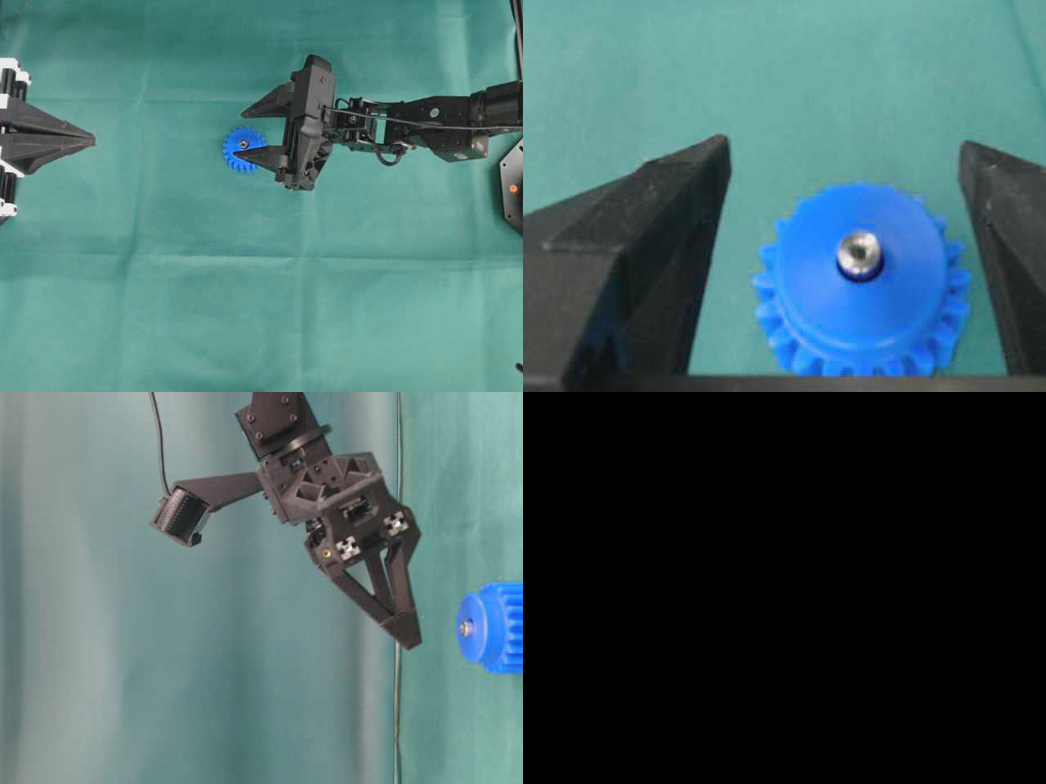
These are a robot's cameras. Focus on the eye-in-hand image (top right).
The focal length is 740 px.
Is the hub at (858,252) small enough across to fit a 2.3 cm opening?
yes
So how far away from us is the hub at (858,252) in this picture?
Somewhere near 20 cm.
